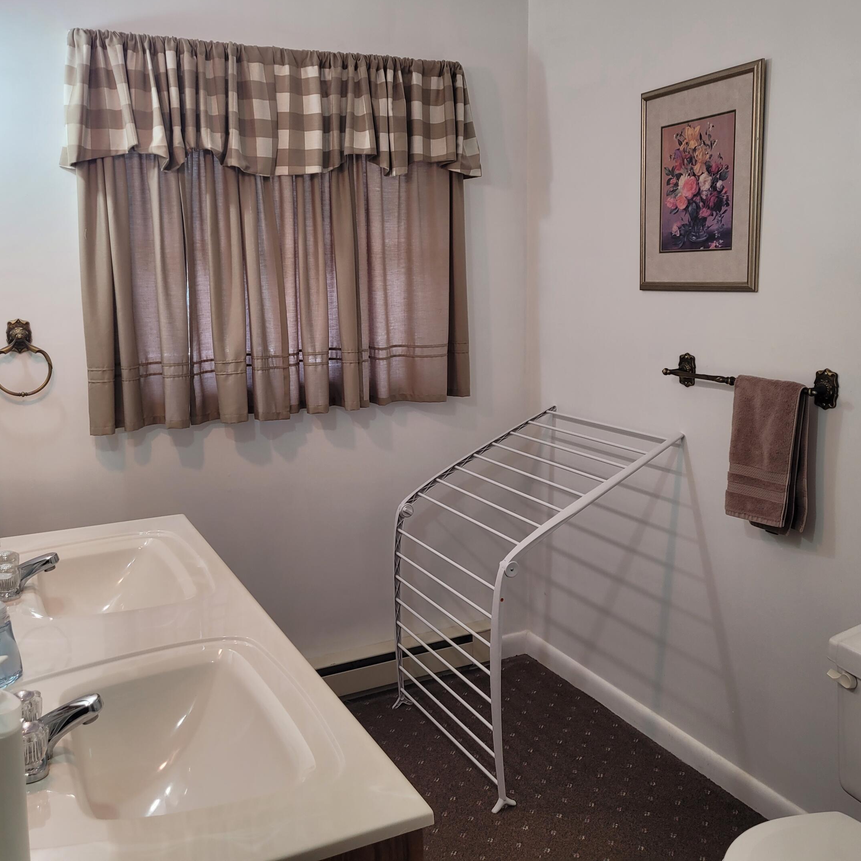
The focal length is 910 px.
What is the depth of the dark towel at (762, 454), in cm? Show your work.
Edges: (776, 380), (764, 529)
Actual size ≈ 35.3 cm
Apparent size = √((776 − 764)² + (529 − 380)²) = 149 px
Depth = focal length × actual size ÷ apparent size = 910 × 35.3 ÷ 149 = 215.6 cm
